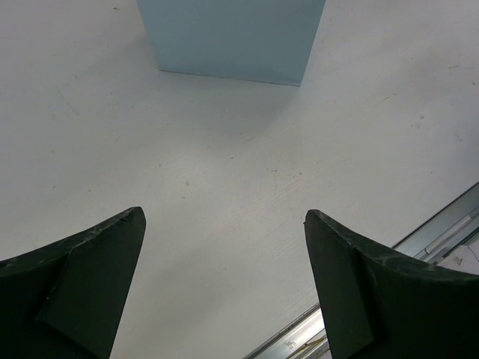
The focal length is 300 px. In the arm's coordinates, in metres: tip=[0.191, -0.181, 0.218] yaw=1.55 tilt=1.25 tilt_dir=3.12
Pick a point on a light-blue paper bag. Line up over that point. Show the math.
Light-blue paper bag: at (258, 40)
Going straight down, the gripper lands at: (228, 260)
Offset right in the picture ≈ 0.034 m
Offset up in the picture ≈ 0.248 m
Picture right, in the arm's axes = (cos(yaw), sin(yaw)) = (cos(1.55), sin(1.55)) = (0.021, 1.000)
Picture up, in the arm's axes = (-sin(yaw), cos(yaw)) = (-1.000, 0.021)
Move = offset right * picture right + offset up * picture up = 0.034 * (0.021, 1.000) + 0.248 * (-1.000, 0.021) = (-0.247, 0.039) m
Goal = tip + move = (0.191, -0.181) + (-0.247, 0.039) = (-0.056, -0.142) m
Distance to move = sqrt((-0.247)^2 + 0.039^2) = 0.250 m
Lined up already (within 0.02 m)? 0.250 >= 0.02, so no
